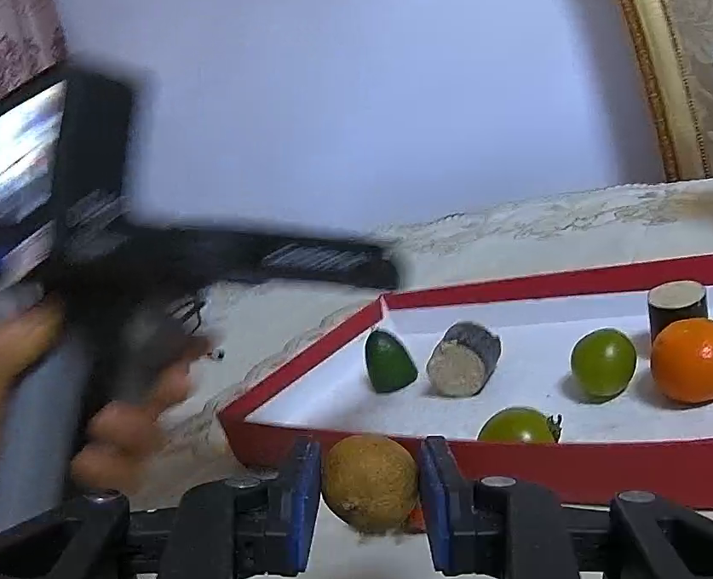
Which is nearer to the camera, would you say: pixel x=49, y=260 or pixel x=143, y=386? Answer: pixel x=49, y=260
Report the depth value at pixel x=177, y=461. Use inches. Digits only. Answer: 16.1
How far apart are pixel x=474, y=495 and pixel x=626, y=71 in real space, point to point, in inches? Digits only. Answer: 41.1
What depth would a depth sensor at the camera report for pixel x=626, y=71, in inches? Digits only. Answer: 37.8
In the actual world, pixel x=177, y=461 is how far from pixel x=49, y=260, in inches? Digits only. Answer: 10.0
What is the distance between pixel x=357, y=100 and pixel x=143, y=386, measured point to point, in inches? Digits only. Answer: 41.0
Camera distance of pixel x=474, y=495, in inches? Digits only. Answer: 4.0
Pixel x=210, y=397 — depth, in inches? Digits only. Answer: 20.2
